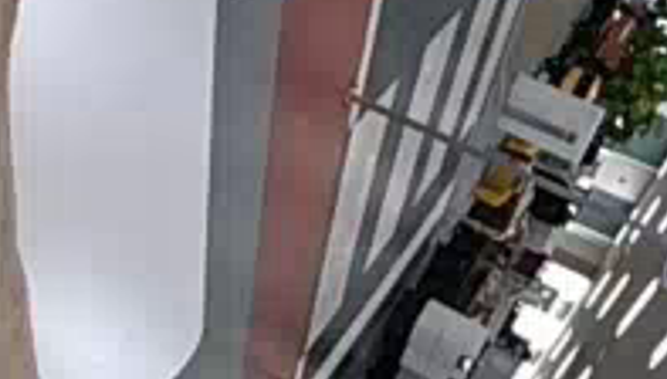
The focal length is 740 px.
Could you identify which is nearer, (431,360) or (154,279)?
(154,279)

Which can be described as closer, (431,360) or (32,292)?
(32,292)

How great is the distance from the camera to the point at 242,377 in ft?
13.978

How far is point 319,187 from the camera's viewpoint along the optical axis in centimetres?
400.1

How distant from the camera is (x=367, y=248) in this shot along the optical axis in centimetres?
575.7

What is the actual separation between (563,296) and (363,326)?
523.6 cm

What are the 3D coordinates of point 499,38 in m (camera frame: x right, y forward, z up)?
(1.364, 6.490, 1.273)

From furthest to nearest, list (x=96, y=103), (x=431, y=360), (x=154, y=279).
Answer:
(x=431, y=360)
(x=154, y=279)
(x=96, y=103)

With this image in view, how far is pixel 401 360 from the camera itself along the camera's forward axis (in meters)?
8.667

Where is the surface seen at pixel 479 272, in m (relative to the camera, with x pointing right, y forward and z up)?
(1.747, 9.467, -1.028)

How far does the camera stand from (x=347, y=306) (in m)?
6.054

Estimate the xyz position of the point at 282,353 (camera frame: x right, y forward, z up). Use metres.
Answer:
(-0.352, 4.913, -1.099)

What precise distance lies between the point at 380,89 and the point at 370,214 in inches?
54.31

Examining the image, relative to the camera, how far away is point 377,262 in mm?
6386

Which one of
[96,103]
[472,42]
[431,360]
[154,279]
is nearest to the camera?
[96,103]

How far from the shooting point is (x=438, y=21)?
15.290ft

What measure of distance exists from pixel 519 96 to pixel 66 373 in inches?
304.94

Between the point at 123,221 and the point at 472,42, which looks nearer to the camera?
the point at 123,221

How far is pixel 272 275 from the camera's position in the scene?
3.916 metres

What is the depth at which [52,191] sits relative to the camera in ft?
1.576

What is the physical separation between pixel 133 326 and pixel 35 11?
37.3 centimetres

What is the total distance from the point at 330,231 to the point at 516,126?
154.70 inches

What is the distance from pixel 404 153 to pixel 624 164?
27.298ft
